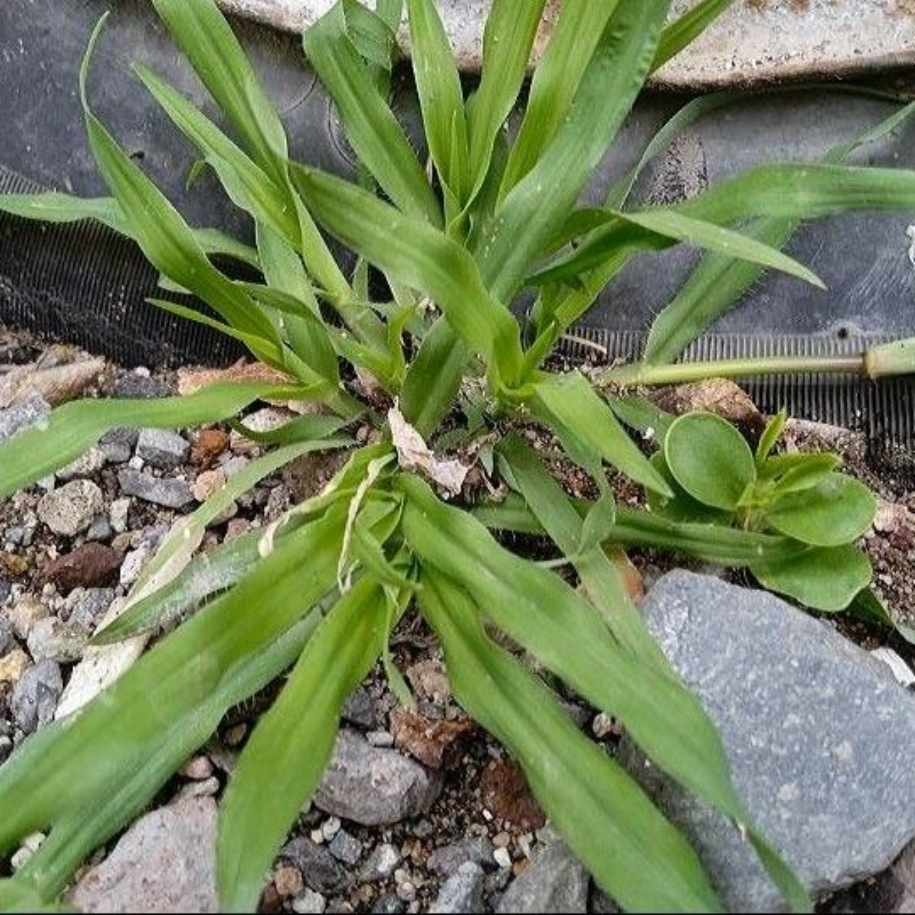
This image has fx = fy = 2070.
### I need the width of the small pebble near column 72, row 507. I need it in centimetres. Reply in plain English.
The small pebble near column 72, row 507 is roughly 1.2 cm across.

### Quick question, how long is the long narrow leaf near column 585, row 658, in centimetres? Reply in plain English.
The longest measurement of the long narrow leaf near column 585, row 658 is around 11.8 cm.

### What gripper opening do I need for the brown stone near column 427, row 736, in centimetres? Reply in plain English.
Measured across, the brown stone near column 427, row 736 comes to 1.0 cm.

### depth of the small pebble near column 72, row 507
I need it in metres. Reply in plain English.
The small pebble near column 72, row 507 appears at a camera distance of 0.507 m.

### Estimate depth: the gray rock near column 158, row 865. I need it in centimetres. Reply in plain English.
The distance from the camera to the gray rock near column 158, row 865 is 42.1 cm.

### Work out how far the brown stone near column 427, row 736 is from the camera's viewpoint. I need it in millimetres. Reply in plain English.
Seen from the camera, the brown stone near column 427, row 736 lies at a depth of 448 mm.

